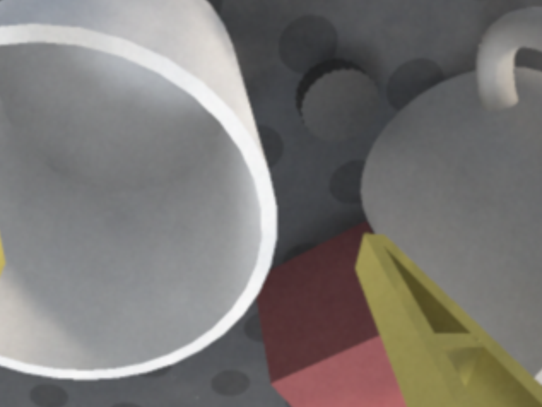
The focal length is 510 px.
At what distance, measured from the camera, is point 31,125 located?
0.588 ft

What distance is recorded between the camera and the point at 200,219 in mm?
165

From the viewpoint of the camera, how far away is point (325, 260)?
0.737 ft

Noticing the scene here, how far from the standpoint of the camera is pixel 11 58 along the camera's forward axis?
165mm

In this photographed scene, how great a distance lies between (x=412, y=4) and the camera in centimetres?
18.2

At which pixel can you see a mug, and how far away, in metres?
[65, 171], 0.192 metres

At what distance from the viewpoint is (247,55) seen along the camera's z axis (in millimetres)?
183

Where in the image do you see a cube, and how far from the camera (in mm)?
(330, 348), 191 mm

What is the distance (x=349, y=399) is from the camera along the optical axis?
20.2cm

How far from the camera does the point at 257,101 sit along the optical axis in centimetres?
19.3
